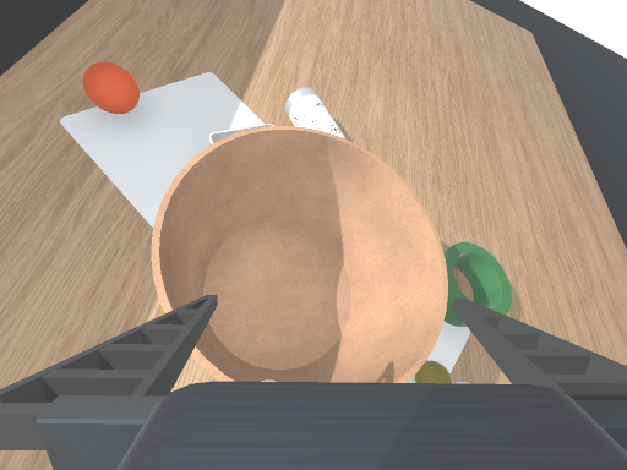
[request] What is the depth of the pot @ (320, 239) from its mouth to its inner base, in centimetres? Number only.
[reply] 13.7
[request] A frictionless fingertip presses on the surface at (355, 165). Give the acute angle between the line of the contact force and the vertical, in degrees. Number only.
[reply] 89
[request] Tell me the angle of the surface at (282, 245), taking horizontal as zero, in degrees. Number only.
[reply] 0
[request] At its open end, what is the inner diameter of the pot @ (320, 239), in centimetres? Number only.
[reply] 21.8
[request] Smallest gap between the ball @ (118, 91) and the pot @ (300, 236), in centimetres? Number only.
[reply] 18.7
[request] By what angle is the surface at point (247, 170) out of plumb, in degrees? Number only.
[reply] 4
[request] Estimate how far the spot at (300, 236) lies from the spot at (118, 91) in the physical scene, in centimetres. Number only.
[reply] 27.5
